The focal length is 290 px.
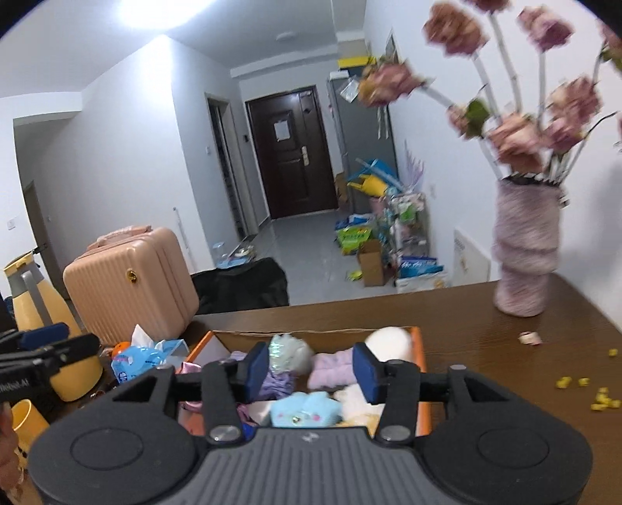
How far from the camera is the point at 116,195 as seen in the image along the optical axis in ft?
8.30

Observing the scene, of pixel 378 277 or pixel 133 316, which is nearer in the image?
pixel 133 316

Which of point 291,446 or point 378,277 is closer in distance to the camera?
point 291,446

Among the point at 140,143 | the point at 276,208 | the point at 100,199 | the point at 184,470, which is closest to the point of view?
the point at 184,470

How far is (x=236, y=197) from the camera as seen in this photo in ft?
11.86

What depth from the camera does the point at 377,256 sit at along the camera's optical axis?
2045mm

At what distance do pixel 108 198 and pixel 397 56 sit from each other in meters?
3.11

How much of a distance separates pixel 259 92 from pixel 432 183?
3.62 m

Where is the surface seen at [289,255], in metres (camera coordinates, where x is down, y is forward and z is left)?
(-0.284, 3.170, 0.243)

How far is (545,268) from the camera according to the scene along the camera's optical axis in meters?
0.36

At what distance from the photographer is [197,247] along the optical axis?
107.60 inches

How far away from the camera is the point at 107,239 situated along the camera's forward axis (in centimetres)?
53.2

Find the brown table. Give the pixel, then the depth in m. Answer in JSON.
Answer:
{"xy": [447, 315], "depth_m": 0.487}

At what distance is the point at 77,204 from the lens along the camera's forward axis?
8.543 ft

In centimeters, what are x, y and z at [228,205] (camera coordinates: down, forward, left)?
(-90.7, 331.4, 100.7)

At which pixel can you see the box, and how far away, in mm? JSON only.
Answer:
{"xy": [418, 350], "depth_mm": 329}

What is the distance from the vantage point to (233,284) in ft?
3.99

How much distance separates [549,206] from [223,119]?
13.365ft

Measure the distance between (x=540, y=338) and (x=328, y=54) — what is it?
4.52 metres
